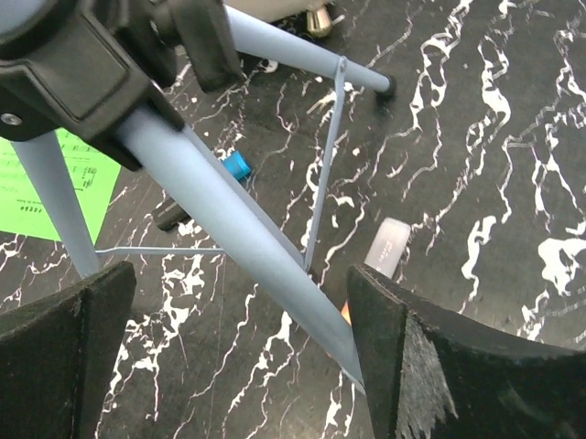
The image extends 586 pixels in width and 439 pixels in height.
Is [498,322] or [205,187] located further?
[498,322]

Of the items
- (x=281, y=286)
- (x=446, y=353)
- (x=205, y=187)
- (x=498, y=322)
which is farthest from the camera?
(x=498, y=322)

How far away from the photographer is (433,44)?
0.382 meters

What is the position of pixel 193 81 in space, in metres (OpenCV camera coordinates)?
(-0.111, -0.153, 0.434)

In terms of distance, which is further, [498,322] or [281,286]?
[498,322]

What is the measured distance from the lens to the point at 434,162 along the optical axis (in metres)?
0.345

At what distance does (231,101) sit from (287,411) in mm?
300

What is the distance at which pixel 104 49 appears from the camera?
0.253ft

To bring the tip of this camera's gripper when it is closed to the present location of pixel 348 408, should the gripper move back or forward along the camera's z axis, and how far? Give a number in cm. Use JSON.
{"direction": "forward", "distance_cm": 15.0}

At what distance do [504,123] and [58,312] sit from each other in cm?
35.6

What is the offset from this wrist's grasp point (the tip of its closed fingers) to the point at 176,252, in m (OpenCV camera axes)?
(-0.090, 0.012, 0.219)

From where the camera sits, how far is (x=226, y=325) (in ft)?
1.110

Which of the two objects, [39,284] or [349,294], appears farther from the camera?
[39,284]

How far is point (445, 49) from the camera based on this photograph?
0.377 metres

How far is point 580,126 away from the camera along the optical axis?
0.328 metres

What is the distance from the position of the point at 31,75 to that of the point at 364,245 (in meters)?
0.285

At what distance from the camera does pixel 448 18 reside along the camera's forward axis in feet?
1.268

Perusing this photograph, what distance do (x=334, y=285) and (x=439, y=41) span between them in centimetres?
24.8

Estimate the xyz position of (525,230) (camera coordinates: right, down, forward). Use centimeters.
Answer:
(17.3, 0.8, 31.2)

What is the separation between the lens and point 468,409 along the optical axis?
6.5cm

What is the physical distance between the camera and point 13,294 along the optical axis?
15.72 inches

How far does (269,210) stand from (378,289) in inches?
10.18

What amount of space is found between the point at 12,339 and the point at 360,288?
0.094 metres

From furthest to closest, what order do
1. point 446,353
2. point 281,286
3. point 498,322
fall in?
point 498,322
point 281,286
point 446,353

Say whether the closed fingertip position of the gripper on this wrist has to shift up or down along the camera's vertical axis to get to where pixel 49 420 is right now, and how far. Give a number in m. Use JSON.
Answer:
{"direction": "down", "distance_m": 0.027}

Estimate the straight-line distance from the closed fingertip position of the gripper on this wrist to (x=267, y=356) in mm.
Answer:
198

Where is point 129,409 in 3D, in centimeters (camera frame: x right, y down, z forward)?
(-14.3, 16.6, 33.2)
